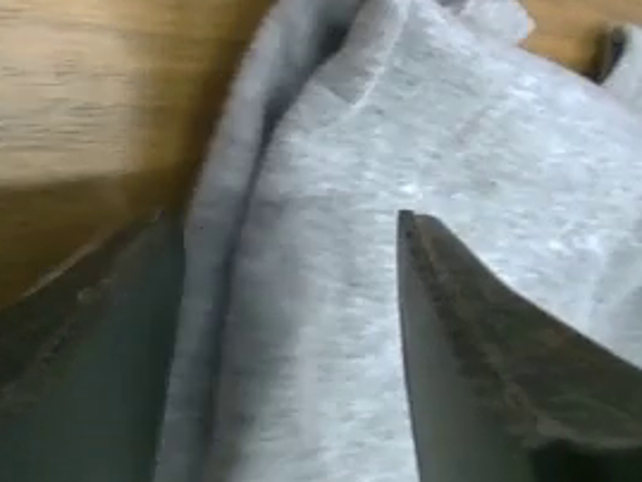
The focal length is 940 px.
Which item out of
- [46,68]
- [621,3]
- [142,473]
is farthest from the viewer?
[621,3]

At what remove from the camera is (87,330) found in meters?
0.097

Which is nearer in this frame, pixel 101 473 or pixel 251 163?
pixel 101 473

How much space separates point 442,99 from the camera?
0.163m

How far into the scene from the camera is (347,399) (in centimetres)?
16.5

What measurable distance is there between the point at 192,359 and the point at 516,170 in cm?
7.7

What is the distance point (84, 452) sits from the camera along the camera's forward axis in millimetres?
92

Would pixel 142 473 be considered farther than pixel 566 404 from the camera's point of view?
Yes

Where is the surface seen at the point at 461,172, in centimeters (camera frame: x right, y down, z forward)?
(2.7, -1.3, 17.8)

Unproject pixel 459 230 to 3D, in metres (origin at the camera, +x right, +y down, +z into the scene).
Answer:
(0.027, -0.003, 0.186)

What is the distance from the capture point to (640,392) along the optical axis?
0.079 m

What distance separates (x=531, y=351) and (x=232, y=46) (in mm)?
97

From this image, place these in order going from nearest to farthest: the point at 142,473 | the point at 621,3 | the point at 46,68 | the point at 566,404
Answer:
the point at 566,404 → the point at 142,473 → the point at 46,68 → the point at 621,3

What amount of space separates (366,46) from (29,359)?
8.1 centimetres

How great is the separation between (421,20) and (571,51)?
12.3 centimetres

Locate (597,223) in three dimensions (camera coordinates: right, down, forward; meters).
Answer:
(0.066, -0.005, 0.222)

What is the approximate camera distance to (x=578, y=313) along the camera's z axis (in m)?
0.233

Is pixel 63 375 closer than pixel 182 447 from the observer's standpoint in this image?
Yes

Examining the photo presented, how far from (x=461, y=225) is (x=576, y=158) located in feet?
0.111

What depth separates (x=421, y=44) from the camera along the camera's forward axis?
0.498ft

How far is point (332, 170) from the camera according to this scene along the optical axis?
0.157m

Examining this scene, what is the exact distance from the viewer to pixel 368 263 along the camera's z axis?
0.165 m

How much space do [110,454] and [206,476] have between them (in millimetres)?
56
